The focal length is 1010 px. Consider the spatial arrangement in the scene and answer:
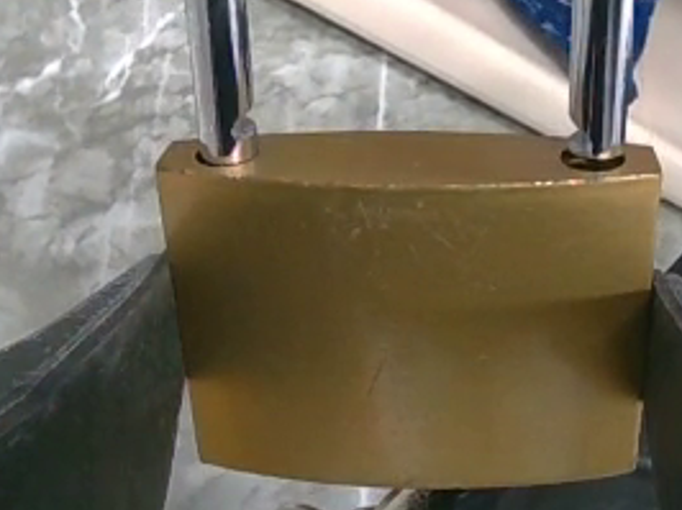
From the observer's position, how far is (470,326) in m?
0.133

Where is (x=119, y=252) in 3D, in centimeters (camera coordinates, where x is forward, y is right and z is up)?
(32.9, -6.9, 0.1)

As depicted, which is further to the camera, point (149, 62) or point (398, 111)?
point (398, 111)

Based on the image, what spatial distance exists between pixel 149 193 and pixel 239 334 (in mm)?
209

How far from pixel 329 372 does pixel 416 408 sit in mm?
13

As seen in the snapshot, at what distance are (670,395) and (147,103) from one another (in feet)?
0.841

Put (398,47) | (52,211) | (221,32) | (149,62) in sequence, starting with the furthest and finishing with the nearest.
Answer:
(398,47) → (149,62) → (52,211) → (221,32)

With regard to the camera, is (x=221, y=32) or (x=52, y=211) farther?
(x=52, y=211)

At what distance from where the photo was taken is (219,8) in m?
0.123

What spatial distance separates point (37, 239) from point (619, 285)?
223 mm

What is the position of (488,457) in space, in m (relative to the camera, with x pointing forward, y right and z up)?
(0.141, 0.021, -0.028)

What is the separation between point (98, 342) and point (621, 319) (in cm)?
6.7

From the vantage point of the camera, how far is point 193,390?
5.74 inches

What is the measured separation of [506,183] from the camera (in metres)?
0.125

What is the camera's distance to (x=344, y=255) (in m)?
0.131

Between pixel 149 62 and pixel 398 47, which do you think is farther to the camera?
pixel 398 47

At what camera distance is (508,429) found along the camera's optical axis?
0.457ft

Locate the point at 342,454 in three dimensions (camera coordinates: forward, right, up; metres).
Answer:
(0.143, 0.001, -0.027)

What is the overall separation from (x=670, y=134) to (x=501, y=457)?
1.252 ft

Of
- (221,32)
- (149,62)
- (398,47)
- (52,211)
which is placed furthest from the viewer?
(398,47)

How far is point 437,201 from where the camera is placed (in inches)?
4.97

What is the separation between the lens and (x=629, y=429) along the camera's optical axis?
0.466 ft

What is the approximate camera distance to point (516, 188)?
12.5 cm
